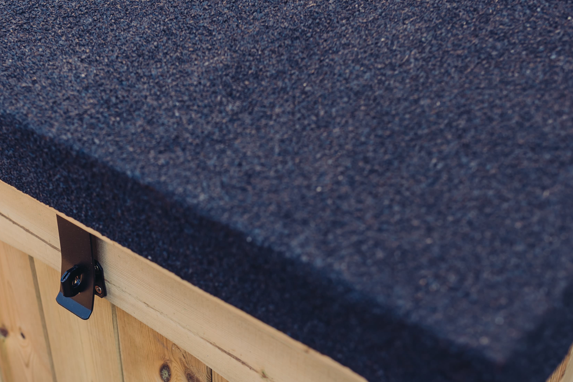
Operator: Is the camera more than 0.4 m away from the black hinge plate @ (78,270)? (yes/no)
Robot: yes
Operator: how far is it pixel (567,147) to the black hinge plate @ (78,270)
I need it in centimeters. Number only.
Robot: 45.2
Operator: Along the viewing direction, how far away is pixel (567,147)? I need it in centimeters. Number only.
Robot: 72.4
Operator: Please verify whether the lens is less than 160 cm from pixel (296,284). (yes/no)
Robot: yes
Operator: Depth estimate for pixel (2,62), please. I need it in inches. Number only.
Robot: 33.8
